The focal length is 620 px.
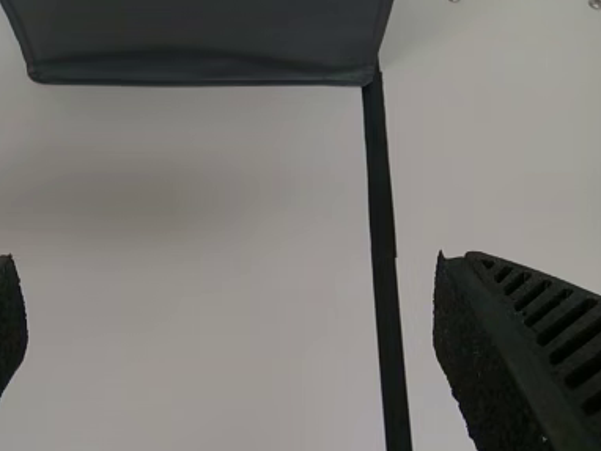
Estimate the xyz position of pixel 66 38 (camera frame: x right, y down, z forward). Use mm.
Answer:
(-184, -148, 480)

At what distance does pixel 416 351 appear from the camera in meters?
0.445

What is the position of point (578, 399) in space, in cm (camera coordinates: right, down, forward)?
(3.5, 2.2, 7.8)

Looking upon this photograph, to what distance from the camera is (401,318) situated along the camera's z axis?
45.5cm

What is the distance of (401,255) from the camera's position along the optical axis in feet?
1.566

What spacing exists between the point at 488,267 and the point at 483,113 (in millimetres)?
462

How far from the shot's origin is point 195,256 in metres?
0.462

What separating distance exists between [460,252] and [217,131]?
0.217 metres

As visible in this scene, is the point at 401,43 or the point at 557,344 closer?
the point at 557,344

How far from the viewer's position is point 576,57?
581 millimetres

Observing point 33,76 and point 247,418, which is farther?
point 33,76

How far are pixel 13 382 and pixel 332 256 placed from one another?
0.796 feet

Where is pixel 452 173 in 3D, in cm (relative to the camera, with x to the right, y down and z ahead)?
(12.4, -4.2, 51.4)

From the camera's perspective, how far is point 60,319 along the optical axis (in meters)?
0.431

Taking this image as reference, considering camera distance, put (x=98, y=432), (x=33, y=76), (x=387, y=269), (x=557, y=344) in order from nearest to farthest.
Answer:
(x=557, y=344) < (x=98, y=432) < (x=387, y=269) < (x=33, y=76)

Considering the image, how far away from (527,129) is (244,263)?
273mm

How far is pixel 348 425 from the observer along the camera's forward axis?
16.46 inches

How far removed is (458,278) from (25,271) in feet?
1.344

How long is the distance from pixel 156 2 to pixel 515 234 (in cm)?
32.5

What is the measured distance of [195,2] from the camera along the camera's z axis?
17.48 inches

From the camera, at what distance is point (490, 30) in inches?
23.12

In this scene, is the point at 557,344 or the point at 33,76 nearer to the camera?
the point at 557,344

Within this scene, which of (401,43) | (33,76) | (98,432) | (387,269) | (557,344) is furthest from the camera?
(401,43)
